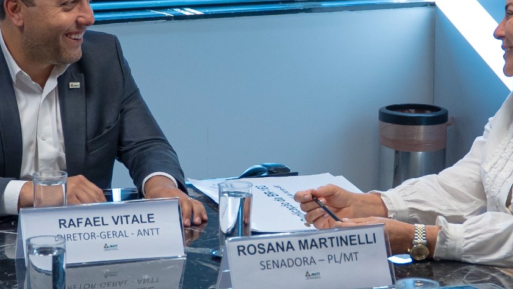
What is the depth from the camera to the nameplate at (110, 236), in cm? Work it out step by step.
Edges: (18, 239), (182, 226)
Real span parallel to the image plane ≈ 32.3 cm
Span in pixels = √((182 - 18)² + (239 - 226)²) = 165 px
Focal length ≈ 1010 px
Distance = focal length × real span / span in pixels = 1010 × 32.3 / 165 = 197.7 cm
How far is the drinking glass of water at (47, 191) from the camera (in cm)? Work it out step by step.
Edges: (49, 170), (49, 206)
Real span parallel to the image plane ≈ 7.2 cm
Span in pixels = 206 - 170 = 36 px
Distance = focal length × real span / span in pixels = 1010 × 7.2 / 36 = 202.0 cm
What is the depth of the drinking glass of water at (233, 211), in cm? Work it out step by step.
Edges: (224, 181), (222, 249)
Real span parallel to the image plane ≈ 13.4 cm
Span in pixels = √((224 - 222)² + (249 - 181)²) = 68 px
Distance = focal length × real span / span in pixels = 1010 × 13.4 / 68 = 199.0 cm
